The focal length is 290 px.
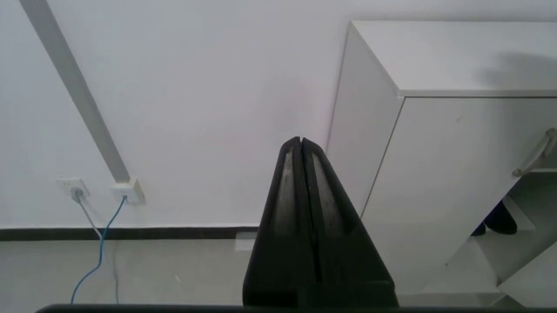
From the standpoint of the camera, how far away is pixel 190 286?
3.122ft

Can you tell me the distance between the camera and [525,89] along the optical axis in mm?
339

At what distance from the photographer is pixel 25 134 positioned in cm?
72.9

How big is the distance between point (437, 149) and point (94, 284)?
3.591ft

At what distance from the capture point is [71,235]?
1.038 meters

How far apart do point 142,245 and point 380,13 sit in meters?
1.047

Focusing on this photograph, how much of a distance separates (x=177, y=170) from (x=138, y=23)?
408 mm

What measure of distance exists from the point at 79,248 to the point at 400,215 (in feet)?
3.622

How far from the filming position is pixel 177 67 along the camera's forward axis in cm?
60.9

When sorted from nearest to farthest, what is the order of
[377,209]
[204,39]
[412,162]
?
1. [412,162]
2. [377,209]
3. [204,39]

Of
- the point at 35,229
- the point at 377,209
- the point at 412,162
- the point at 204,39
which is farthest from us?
the point at 35,229

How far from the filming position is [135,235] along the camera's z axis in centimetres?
104.4

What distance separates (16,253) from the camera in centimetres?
101.6

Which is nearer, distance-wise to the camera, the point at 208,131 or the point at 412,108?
the point at 412,108

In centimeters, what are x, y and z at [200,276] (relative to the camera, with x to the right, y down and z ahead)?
(-26.3, 39.7, 97.5)

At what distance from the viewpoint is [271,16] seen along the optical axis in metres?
0.547

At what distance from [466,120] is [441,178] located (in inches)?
4.49

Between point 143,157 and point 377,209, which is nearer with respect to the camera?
point 377,209

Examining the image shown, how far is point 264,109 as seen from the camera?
2.269 feet

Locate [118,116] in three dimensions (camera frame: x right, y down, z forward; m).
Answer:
(-0.385, -0.107, 0.690)

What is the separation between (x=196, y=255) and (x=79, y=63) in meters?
0.706

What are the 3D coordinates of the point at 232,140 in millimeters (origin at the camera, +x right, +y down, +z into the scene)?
(-118, -52, 755)
